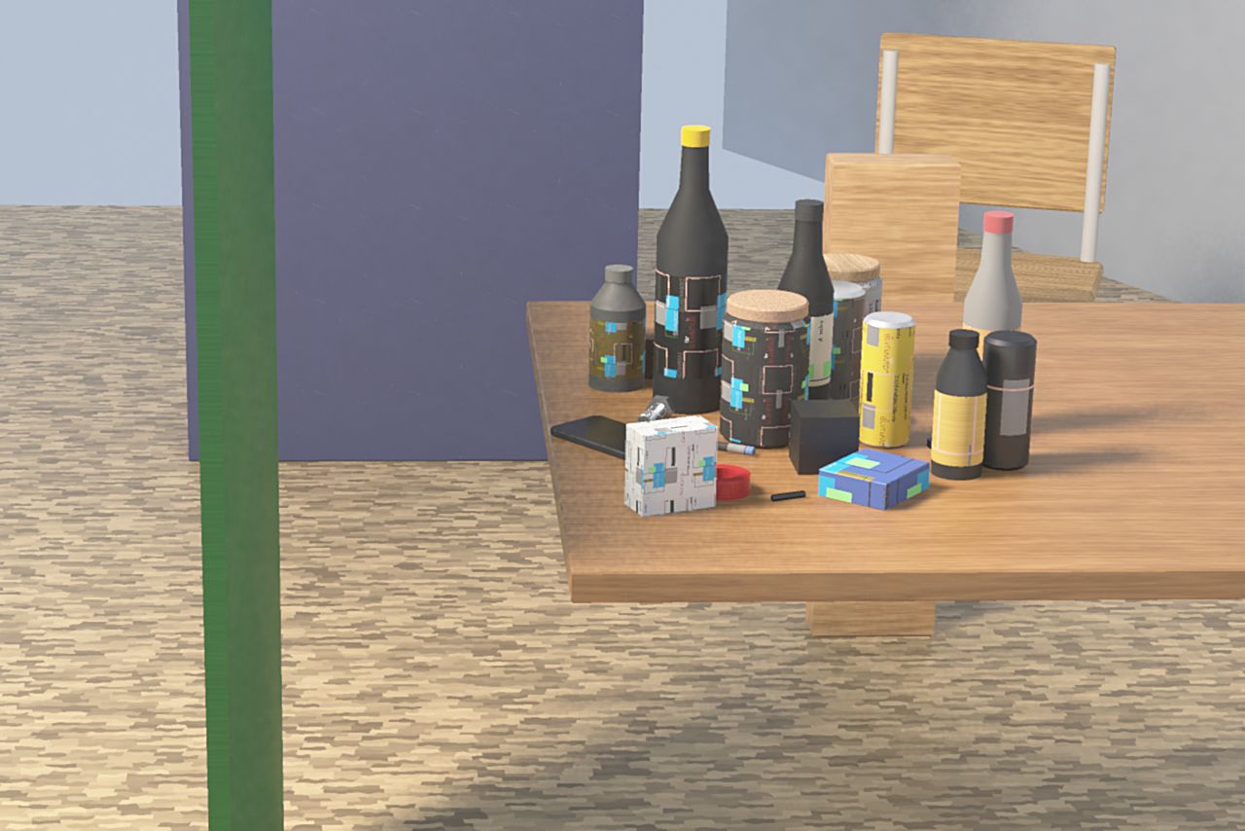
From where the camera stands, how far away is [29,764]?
3.858 metres

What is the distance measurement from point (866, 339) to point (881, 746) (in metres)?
1.344

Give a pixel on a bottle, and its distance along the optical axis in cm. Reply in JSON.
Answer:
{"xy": [691, 287], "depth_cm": 285.2}

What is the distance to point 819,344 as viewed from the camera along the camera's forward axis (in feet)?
9.363

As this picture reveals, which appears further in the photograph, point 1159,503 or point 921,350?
point 921,350

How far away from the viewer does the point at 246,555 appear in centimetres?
270.7

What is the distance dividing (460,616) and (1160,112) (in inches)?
109.64

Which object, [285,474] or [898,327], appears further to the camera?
[285,474]

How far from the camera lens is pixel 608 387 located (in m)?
2.966

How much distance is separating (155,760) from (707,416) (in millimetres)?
1340

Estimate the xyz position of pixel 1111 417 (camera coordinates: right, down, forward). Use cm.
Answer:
(52.3, 0.3, 291.8)

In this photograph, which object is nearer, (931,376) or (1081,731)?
(931,376)

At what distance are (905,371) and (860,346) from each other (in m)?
0.178

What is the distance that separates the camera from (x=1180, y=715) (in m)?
4.120

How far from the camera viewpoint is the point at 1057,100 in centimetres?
488.8

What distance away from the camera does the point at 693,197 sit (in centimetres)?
284.4

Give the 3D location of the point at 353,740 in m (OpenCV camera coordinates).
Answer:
(-0.391, 0.473, 3.961)

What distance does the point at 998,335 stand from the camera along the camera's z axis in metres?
2.717
